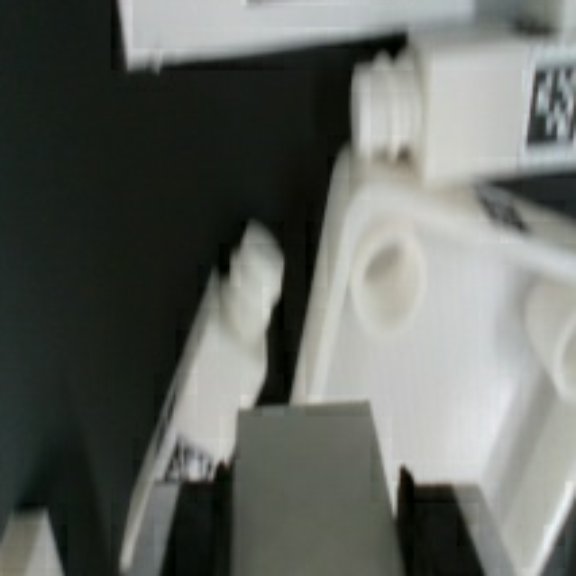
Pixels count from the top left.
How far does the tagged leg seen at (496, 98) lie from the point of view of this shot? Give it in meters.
0.169 meters
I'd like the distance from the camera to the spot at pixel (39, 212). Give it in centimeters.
20.1 centimeters
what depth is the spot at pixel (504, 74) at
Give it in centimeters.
16.7 centimeters
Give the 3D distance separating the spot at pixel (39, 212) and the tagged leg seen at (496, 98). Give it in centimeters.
20.3 centimeters
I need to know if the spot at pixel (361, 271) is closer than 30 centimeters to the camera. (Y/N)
Y
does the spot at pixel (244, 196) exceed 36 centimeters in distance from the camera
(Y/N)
N
